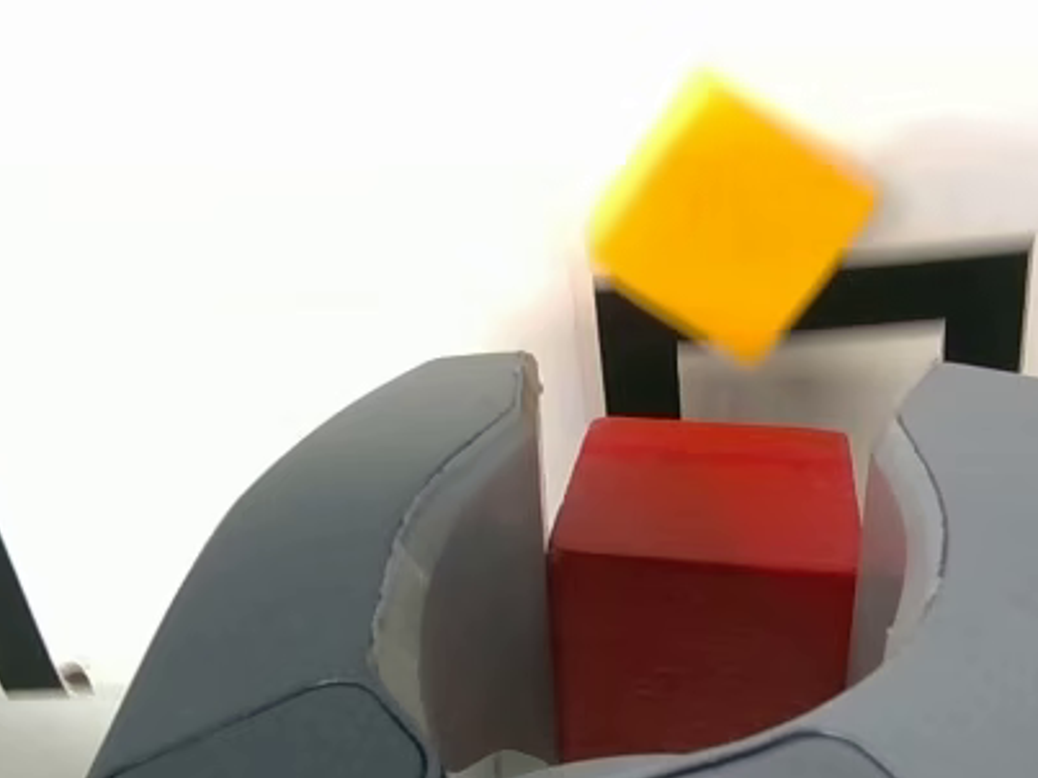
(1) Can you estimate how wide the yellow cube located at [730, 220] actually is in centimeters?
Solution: 4.2 cm
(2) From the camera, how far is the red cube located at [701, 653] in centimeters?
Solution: 12.9 cm
